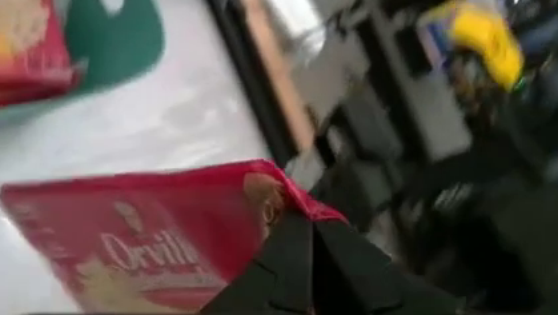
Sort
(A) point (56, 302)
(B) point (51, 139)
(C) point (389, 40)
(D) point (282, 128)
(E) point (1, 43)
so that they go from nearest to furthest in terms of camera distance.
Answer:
(E) point (1, 43) → (A) point (56, 302) → (B) point (51, 139) → (D) point (282, 128) → (C) point (389, 40)

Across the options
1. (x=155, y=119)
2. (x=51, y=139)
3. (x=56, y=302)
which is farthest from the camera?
(x=155, y=119)

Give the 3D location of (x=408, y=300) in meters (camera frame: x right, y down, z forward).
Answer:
(0.018, 0.020, 0.061)

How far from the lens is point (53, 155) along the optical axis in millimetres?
340

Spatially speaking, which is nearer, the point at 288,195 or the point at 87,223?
the point at 288,195

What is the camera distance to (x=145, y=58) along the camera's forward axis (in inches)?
12.28

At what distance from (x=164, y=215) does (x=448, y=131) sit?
3.149ft

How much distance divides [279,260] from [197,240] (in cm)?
4.8

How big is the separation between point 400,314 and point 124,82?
27.9 cm

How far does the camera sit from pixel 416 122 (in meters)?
0.882

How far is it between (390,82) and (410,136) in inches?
4.78

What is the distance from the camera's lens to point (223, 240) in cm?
11.5

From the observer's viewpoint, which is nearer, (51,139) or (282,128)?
(51,139)

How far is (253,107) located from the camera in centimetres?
61.9

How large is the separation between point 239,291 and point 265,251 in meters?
0.015

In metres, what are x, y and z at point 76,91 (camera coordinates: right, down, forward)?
(-0.141, -0.046, 0.296)

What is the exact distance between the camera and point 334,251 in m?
0.078

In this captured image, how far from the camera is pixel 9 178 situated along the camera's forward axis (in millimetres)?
305

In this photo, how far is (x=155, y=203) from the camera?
11.4 centimetres

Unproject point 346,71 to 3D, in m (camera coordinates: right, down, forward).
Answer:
(0.569, -0.722, 3.651)

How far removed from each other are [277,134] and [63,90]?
15.29 inches

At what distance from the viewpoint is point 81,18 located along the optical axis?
0.332 meters
